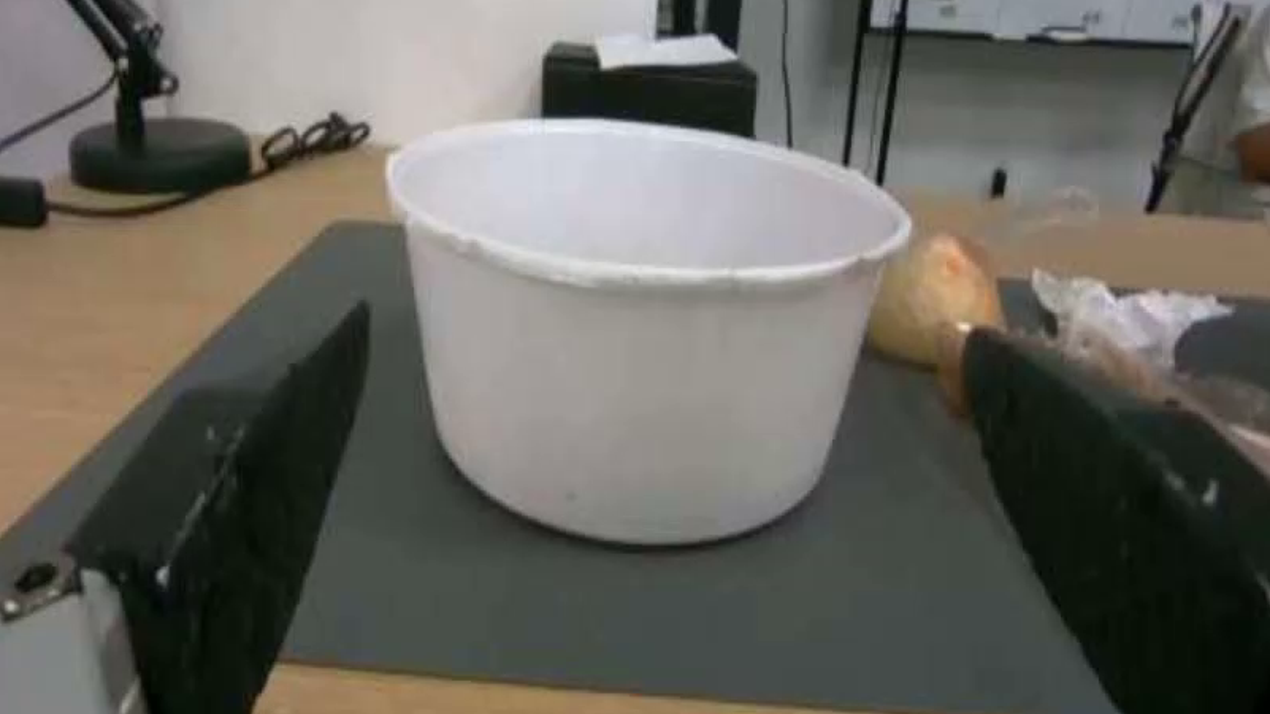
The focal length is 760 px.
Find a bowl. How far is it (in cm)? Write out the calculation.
Pixel: (638, 445)
Edges: (414, 300), (855, 366)
Size in pixels = √((855 - 414)² + (366 - 300)²) = 446 px
True size ≈ 16.7 cm
Distance = focal length · true size / size in pixels = 760 · 16.7 / 446 = 28.5 cm
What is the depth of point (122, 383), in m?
0.36
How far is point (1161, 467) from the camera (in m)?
0.09
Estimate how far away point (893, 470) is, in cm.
33.8
